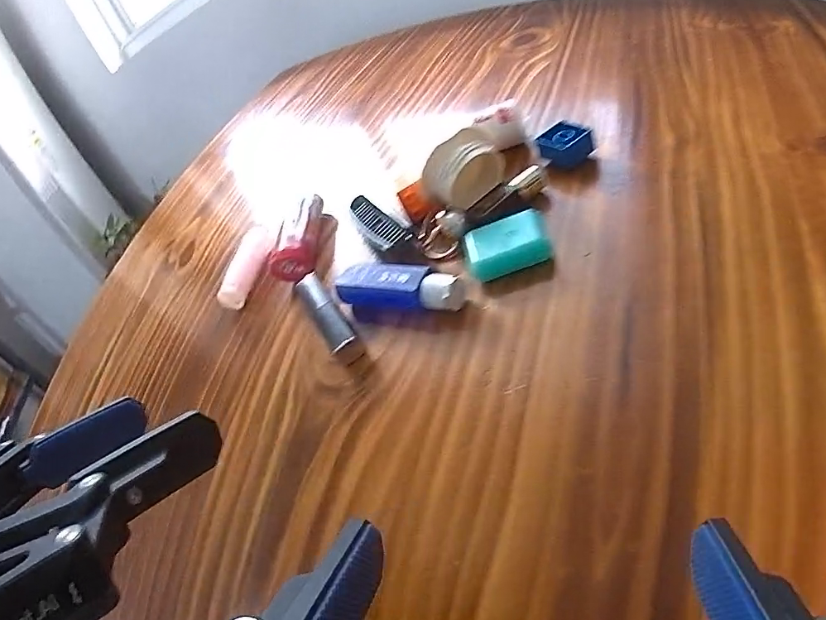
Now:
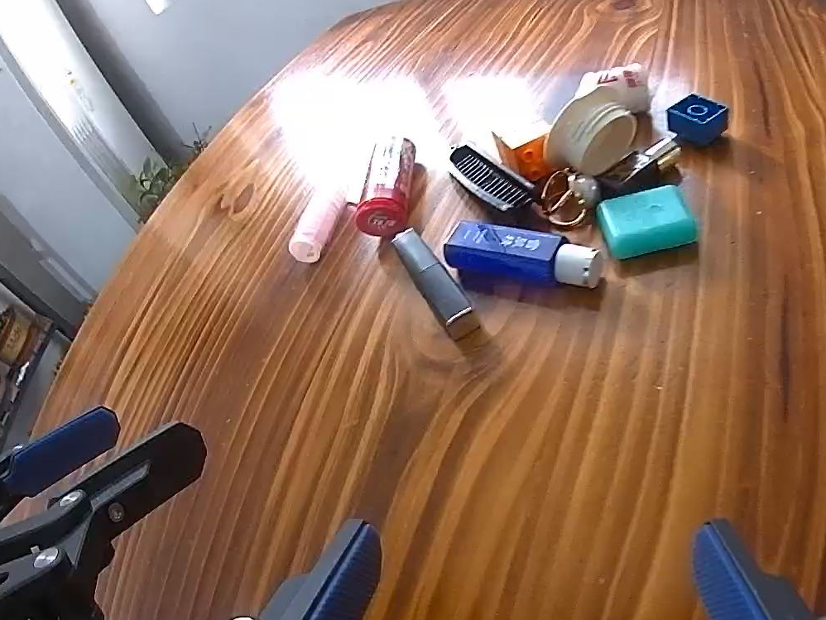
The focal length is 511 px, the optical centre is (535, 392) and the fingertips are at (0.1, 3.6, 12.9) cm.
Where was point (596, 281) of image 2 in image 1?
[460, 304]
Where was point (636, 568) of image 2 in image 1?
[484, 549]
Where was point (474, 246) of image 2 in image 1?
[357, 284]
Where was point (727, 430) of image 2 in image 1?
[567, 424]
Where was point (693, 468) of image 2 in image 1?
[535, 459]
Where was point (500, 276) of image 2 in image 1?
[381, 307]
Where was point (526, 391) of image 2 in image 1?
[398, 405]
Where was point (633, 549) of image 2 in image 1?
[482, 533]
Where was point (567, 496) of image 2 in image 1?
[427, 491]
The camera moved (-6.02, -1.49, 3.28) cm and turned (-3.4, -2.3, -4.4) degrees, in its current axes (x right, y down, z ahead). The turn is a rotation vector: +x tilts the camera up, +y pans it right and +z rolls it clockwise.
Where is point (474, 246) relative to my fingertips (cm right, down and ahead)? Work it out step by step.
Same point in image 1: (357, 284)
Lens distortion: too large to triangulate
Depth ≈ 27.1 cm
Right of the camera ≈ -3.3 cm
Down from the camera ≈ -8.0 cm
From the fingertips = (right, down, depth) − fingertips = (-3.3, -8.0, 27.1) − (0.1, 3.6, 12.9) = (-3.4, -11.6, 14.2) cm
Between the fingers? no
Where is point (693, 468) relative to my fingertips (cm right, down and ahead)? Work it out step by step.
Same point in image 1: (535, 459)
Lens distortion: small
Corrected for the turn = (535, 459) rotated by (3.4, 2.3, 4.4) degrees = (551, 429)
Shift in x = 551 − 693 = -142 px
Pixels from centre = 551 − 535 = 16 px
Depth = (focal length × move right − pixels from centre × move ahead) ÷ shift = (511 × (-6.02) − 16 × 3.28) ÷ (-142) = (-3076.22 − 52.48) ÷ (-142) = -3128.7 ÷ (-142) = 22.0 cm
Right of the camera ≈ 7.1 cm
Down from the camera ≈ 3.4 cm
From the fingertips = (right, down, depth) − fingertips = (7.1, 3.4, 22.0) − (0.1, 3.6, 12.9) = (7.0, -0.2, 9.1) cm
Between the fingers? no
